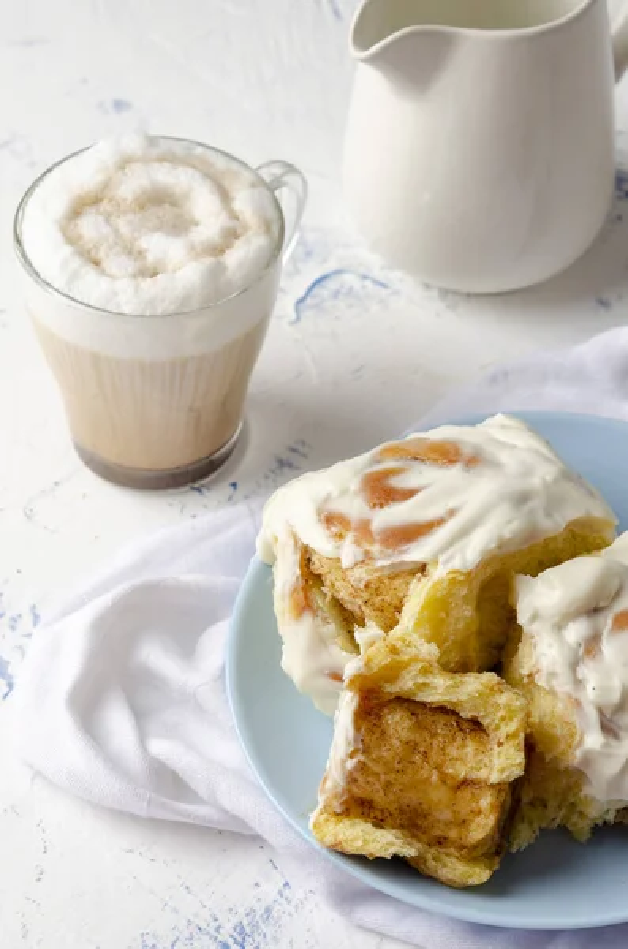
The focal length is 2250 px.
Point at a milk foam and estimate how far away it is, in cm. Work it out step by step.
Position in the image: (149, 226)
Edge pixels: (22, 226), (279, 226)
Span in the image = 279 - 22 = 257 px
Real span ~ 7.9 cm
Distance from the camera = focal length * real span / span in the image = 2250 * 7.9 / 257 = 69.2 cm
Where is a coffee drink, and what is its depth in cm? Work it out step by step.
Position in the image: (152, 301)
Edge pixels: (146, 136), (158, 484)
Span in the image = sqrt((158 - 146)**2 + (484 - 136)**2) = 348 px
Real span ~ 10.8 cm
Distance from the camera = focal length * real span / span in the image = 2250 * 10.8 / 348 = 69.8 cm
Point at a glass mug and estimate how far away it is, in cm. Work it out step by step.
Position in the image: (160, 358)
Edge pixels: (87, 465), (296, 168)
Span in the image = sqrt((296 - 87)**2 + (465 - 168)**2) = 363 px
Real span ~ 11.5 cm
Distance from the camera = focal length * real span / span in the image = 2250 * 11.5 / 363 = 71.3 cm
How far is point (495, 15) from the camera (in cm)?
77.8
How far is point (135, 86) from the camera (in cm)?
87.0
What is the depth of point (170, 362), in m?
0.697
